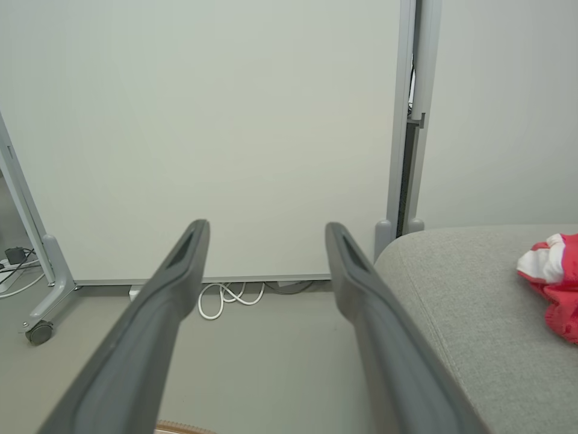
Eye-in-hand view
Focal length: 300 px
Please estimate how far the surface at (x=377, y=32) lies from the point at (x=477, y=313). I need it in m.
0.558
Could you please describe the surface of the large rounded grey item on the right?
It has a plain, finely woven, fabric-like texture.
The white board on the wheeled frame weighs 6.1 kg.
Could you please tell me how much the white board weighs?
6.1 kg
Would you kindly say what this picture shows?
Two grey gripper fingers reach towards a large white board on a wheeled frame, with a cable on the grey floor and a grey fabric-covered surface holding a bunched-up cloth on the right.
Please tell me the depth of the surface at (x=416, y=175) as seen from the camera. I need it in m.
0.734
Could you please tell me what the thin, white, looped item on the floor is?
A cable
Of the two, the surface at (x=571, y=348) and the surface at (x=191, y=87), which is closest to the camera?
surface at (x=571, y=348)
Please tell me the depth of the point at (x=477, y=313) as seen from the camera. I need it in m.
0.319
